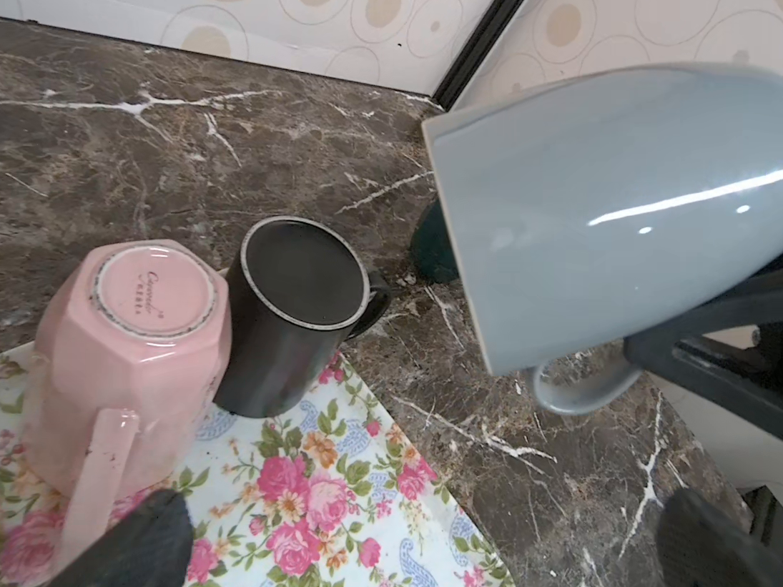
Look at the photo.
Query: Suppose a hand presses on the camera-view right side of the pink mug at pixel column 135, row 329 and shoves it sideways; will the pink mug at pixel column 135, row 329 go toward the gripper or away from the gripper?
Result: Away from the gripper.
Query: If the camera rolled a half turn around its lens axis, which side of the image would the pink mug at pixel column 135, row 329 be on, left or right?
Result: Right.
